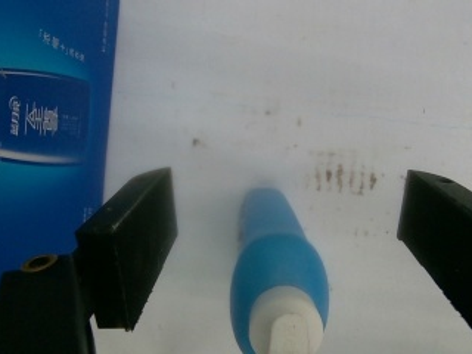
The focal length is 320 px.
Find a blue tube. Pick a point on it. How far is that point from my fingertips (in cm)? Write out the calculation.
Where the fingertips would meet: pixel (285, 195), depth ≈ 11.2 cm
Blue tube: pixel (279, 261), depth ≈ 15.8 cm
Forward = object depth - fingertip depth = 15.8 - 11.2 = 4.6 cm
Right of the fingertips ≈ 0.1 cm
Down from the fingertips ≈ 3.6 cm
Total distance = sqrt(forward^2 + right^2 + down^2) = sqrt(4.6^2 + 0.1^2 + 3.6^2) = 5.8 cm
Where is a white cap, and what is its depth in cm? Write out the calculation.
Pixel: (285, 320)
Edges: (251, 320), (320, 320)
Apparent size = 320 - 251 = 69 px
Actual size ≈ 3.0 cm
Depth = focal length * actual size / apparent size = 320 * 3.0 / 69 = 13.9 cm
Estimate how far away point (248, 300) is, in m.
0.153
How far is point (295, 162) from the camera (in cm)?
31.7
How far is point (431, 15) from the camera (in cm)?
30.4
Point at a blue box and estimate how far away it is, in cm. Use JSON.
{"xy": [40, 47], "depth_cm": 19.1}
